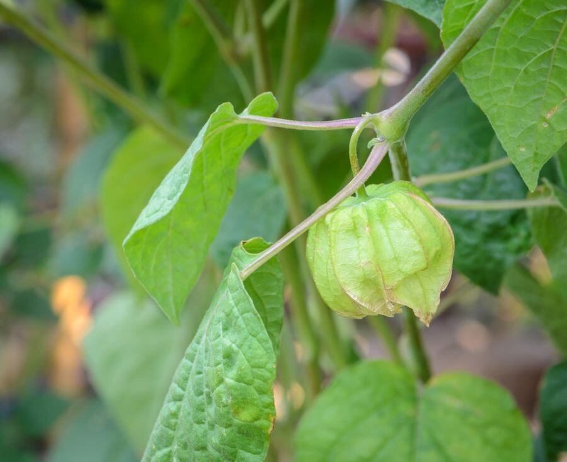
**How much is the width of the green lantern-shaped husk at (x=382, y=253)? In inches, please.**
1.2 inches

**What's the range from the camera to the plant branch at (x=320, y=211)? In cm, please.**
21.5 centimeters

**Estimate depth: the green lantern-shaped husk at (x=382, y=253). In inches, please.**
8.2 inches

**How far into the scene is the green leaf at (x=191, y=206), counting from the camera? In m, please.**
0.244 meters

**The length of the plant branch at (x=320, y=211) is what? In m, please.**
0.041 meters

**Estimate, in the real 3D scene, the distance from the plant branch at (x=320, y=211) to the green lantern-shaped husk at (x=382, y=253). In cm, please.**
1.7 centimeters

